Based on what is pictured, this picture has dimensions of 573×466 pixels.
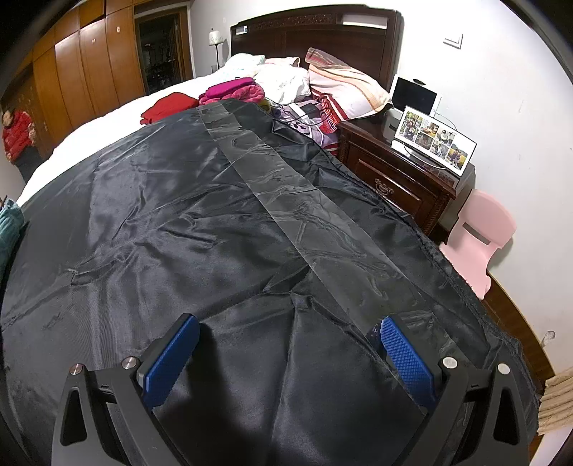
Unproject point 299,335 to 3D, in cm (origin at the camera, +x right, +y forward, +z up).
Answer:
(0.5, 11.0, -4.4)

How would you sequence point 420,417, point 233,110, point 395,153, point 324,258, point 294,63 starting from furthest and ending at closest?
point 294,63 > point 395,153 > point 233,110 > point 324,258 > point 420,417

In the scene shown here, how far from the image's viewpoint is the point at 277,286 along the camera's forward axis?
12.7 cm

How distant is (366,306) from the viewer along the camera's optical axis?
120mm

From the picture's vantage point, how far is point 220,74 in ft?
3.261

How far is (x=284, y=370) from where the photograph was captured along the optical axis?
0.326ft

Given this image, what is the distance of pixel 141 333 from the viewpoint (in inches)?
4.16

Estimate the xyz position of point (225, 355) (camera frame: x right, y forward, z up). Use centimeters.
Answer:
(-3.4, 10.3, -5.4)

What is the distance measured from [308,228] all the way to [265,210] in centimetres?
3.6

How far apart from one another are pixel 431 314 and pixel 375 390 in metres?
0.061

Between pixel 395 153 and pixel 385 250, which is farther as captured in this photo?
pixel 395 153

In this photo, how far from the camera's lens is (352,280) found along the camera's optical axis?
5.10 inches

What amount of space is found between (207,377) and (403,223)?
0.170 metres

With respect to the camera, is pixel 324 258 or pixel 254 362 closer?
pixel 254 362

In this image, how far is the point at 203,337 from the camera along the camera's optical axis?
108mm

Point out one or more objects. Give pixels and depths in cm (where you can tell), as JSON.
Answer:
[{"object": "large shiny black cloth", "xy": [201, 229], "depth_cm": 15.3}, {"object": "pink chair", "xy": [480, 233]}, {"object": "wooden nightstand", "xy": [398, 179], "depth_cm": 70.2}, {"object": "pillows", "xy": [343, 85], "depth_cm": 77.4}, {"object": "grey band", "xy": [286, 186]}]

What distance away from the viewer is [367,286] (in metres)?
0.127

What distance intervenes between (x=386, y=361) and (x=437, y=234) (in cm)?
100.5
